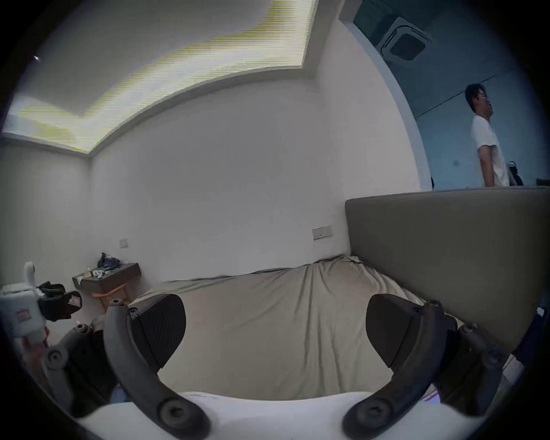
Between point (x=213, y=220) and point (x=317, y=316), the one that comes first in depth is point (x=317, y=316).
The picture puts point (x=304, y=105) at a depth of 1.32 m.
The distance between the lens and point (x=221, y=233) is 1.40 m.
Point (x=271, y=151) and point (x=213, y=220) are 0.79 m apart.
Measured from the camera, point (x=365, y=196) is 1.08 m away.
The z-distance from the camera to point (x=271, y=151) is 1.35 m.
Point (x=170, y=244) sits 1.40 m from the camera.
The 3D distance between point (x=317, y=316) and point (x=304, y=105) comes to 1.71 m.
